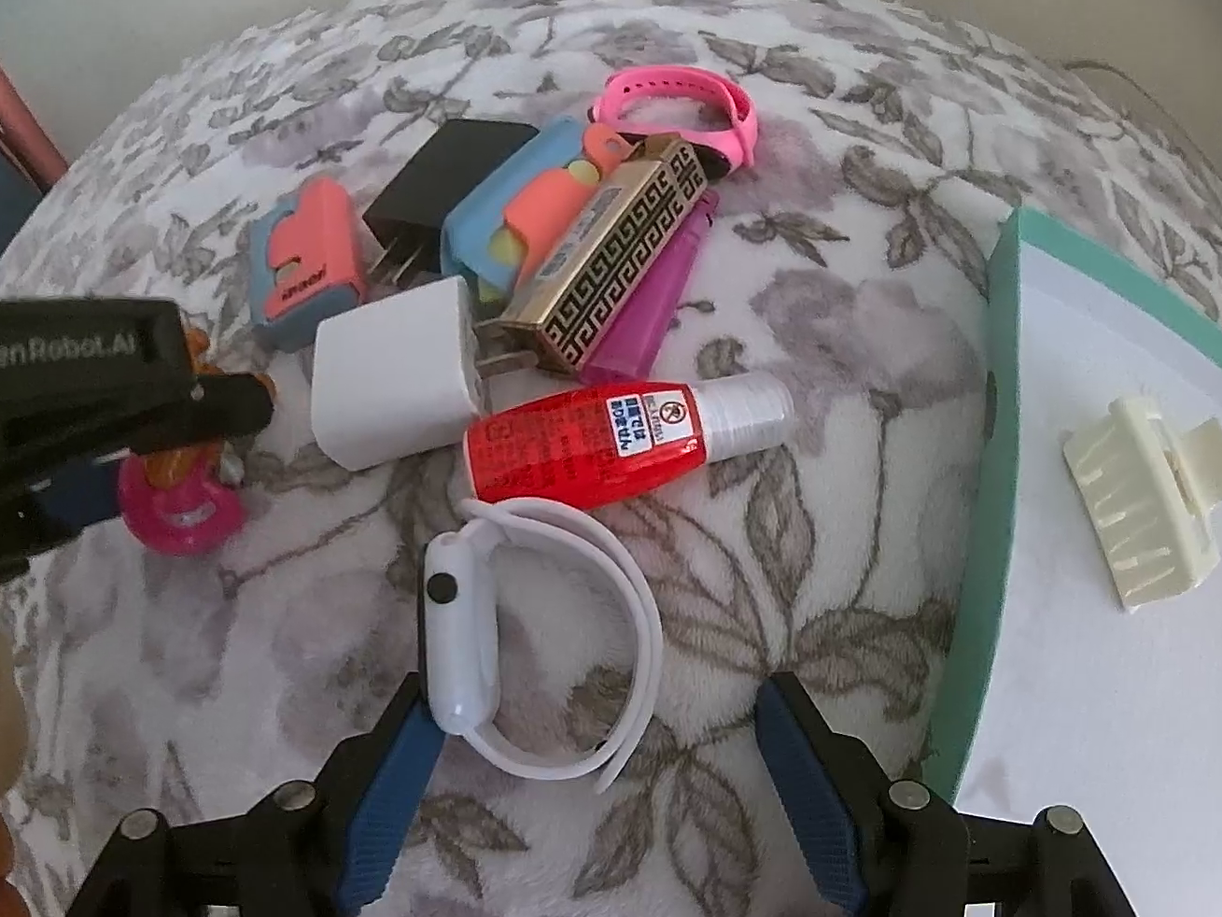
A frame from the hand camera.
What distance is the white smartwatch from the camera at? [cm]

10.5

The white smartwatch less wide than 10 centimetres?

Yes.

